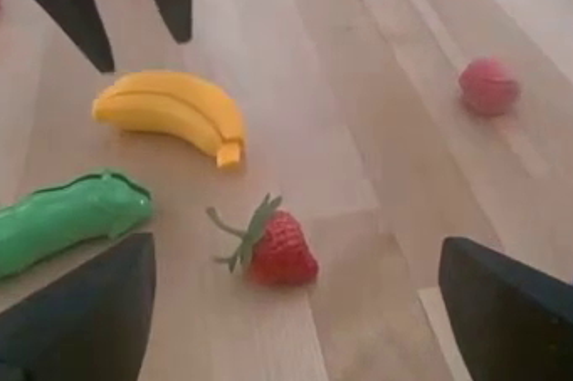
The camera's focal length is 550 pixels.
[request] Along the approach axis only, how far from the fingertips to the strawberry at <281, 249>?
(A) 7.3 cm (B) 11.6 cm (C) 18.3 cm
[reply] (B)
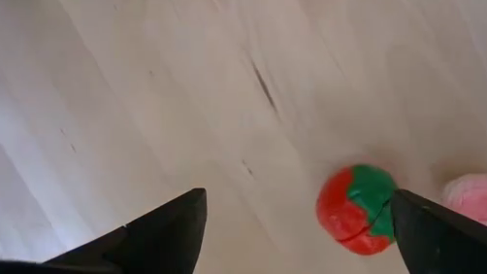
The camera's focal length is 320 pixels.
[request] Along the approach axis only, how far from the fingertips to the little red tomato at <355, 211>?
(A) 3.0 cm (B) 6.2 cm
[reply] (A)
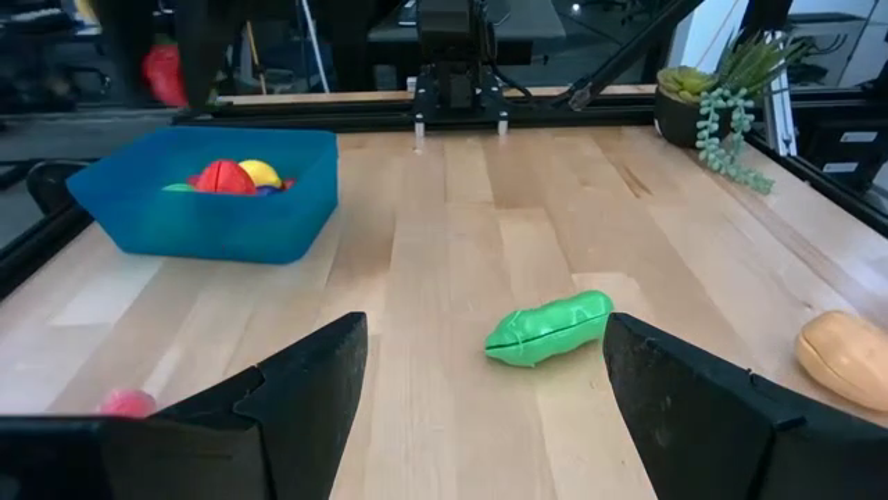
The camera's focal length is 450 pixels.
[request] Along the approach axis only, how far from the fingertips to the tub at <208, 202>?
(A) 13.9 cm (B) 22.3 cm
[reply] (B)
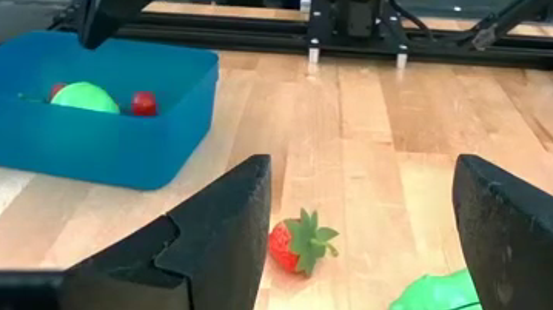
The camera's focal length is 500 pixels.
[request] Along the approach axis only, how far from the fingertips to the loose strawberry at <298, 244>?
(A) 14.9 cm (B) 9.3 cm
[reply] (A)
